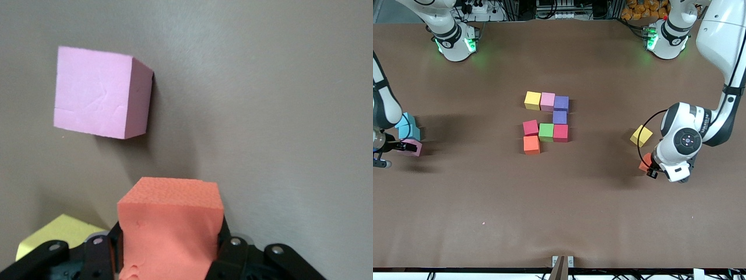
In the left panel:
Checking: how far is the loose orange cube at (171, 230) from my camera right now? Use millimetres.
roughly 129 mm
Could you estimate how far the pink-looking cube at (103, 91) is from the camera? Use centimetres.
roughly 17.1 cm
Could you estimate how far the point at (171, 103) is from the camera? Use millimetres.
roughly 226 mm
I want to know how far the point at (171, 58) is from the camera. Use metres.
roughly 0.221 m
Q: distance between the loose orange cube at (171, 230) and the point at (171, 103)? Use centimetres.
roughly 13.3 cm
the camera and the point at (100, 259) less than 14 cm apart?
yep
